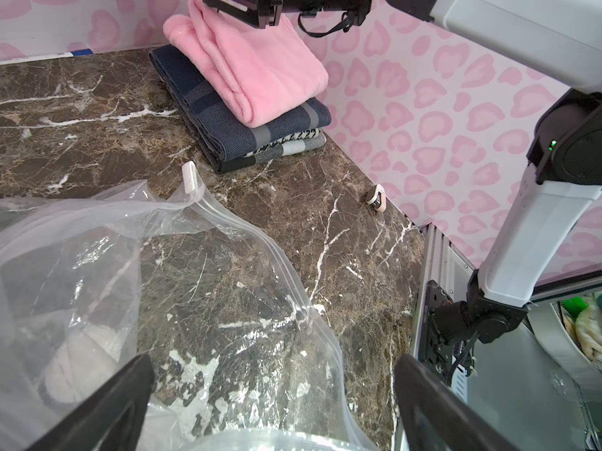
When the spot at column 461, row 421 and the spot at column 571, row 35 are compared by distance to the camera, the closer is the spot at column 461, row 421.
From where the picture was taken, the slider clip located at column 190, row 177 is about 247 millimeters away.
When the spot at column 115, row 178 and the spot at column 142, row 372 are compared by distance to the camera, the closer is the spot at column 142, row 372.
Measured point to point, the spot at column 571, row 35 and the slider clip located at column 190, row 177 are 376 millimeters apart.
